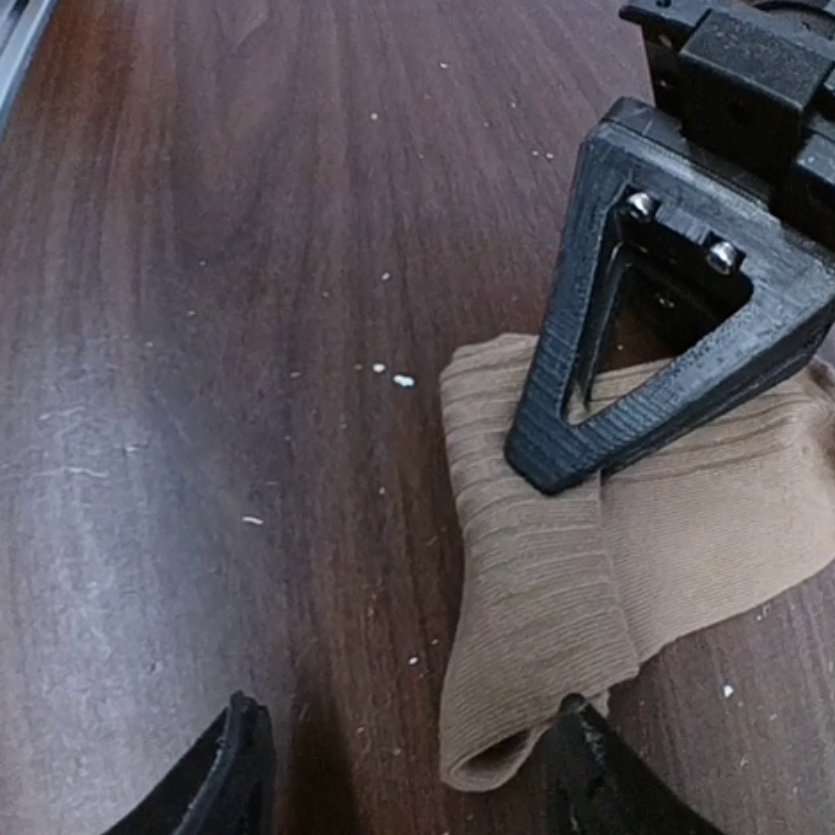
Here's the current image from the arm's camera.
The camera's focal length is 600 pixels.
Operator: Relative move from jaws to the tan-brown ribbed fabric sock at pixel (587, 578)?
Robot: 3.7 cm to the right, 0.7 cm up, 3.0 cm forward
